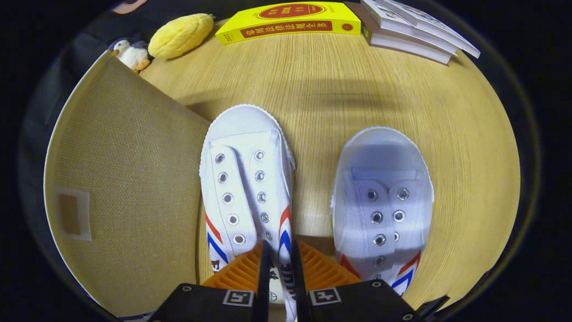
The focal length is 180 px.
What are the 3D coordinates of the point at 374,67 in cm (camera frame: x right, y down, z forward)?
(12.5, -15.3, 19.7)

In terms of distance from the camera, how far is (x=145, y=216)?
4.52 inches

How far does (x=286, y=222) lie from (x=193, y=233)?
12.9 centimetres

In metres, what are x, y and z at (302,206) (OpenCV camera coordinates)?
(0.016, 0.047, 0.158)

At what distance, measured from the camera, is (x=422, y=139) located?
5.98 inches

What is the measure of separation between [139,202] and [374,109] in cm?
25.4

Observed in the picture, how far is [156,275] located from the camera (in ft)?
0.35

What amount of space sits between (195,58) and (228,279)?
440mm

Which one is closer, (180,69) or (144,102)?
(144,102)

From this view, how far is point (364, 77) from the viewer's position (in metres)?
0.19

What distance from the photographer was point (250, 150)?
0.463 ft

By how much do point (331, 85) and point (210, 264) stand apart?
0.29m

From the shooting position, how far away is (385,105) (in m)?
0.17

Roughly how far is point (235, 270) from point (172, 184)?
11.4 centimetres

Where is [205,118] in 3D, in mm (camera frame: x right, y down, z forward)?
(-108, -68, 218)

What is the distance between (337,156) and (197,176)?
15.2cm

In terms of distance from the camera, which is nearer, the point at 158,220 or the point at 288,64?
the point at 158,220

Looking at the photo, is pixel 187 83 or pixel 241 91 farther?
pixel 187 83

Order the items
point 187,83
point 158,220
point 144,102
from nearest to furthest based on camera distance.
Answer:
point 144,102 → point 158,220 → point 187,83

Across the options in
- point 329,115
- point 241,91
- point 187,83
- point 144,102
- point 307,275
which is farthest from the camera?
point 187,83

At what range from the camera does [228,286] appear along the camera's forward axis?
0.07 m

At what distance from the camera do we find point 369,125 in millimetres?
170

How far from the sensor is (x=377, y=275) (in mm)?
91
